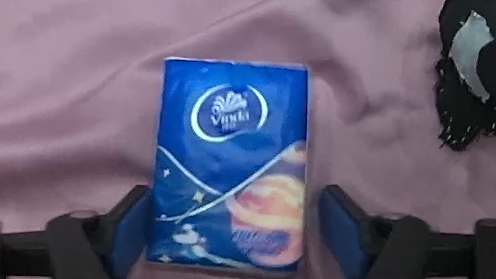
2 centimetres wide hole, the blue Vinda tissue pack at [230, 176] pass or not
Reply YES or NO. NO
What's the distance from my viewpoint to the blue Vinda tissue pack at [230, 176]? Around 5.8 inches
